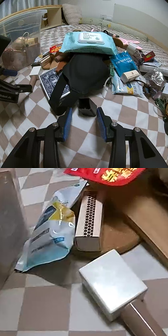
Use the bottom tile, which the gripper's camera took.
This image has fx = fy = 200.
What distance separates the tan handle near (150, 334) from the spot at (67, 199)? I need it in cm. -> 12.0 centimetres
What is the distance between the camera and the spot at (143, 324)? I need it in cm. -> 10.9 centimetres
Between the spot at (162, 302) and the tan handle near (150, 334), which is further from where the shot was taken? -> the spot at (162, 302)
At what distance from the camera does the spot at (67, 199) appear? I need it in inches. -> 6.3 inches
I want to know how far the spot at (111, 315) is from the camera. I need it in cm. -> 11.5 centimetres
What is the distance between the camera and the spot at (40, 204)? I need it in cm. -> 22.4 centimetres
